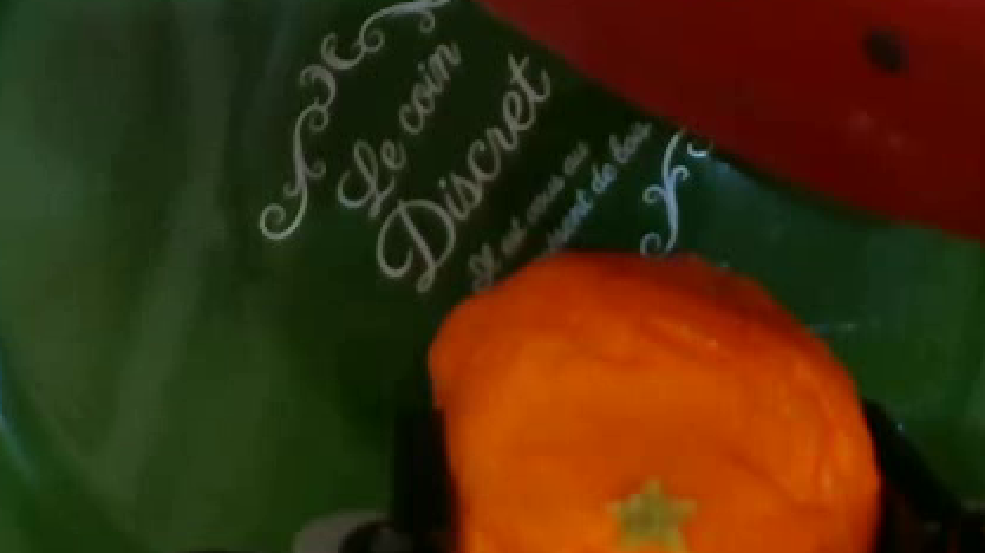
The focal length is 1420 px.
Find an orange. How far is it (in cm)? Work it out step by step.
Position in the image: (667, 478)
Opposite edges: (454, 479), (877, 479)
Size in pixels = 877 - 454 = 423 px
Real size ≈ 4.7 cm
Depth = focal length · real size / size in pixels = 1420 · 4.7 / 423 = 15.8 cm
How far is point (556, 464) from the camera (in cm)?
16.3
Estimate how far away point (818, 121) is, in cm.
17.3
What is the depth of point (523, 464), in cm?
16.4
